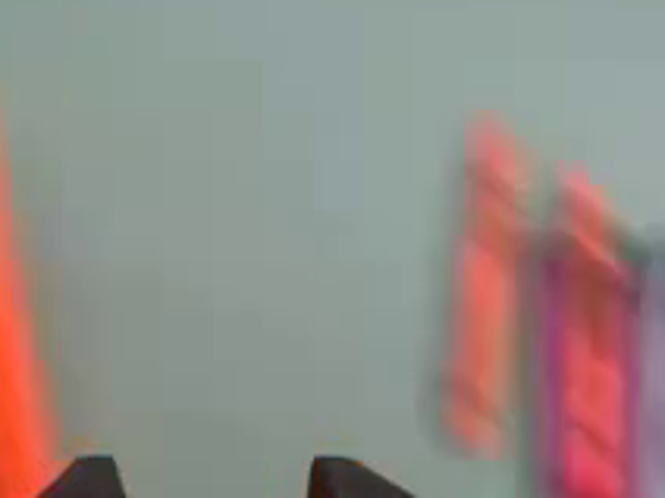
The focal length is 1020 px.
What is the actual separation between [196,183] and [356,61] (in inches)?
2.55

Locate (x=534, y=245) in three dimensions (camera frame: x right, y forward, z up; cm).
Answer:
(5.5, 30.9, 0.0)

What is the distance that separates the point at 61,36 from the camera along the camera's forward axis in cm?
28.6

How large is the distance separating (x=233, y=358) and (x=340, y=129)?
0.253 feet

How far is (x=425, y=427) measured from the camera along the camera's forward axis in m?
0.285

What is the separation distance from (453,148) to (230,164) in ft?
0.224

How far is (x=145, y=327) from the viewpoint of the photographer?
0.880 feet

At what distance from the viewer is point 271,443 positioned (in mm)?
270

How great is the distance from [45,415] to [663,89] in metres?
0.220

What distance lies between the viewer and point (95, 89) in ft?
0.934

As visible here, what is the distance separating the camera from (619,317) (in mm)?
307

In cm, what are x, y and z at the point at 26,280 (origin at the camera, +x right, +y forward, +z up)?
(-8.1, 26.1, -0.8)

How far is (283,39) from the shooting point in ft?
1.019

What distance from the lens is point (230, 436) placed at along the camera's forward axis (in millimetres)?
267

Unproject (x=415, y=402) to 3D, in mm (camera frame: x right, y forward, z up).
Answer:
(21, 287, -43)

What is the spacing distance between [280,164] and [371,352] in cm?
5.9

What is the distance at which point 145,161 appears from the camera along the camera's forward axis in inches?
11.15
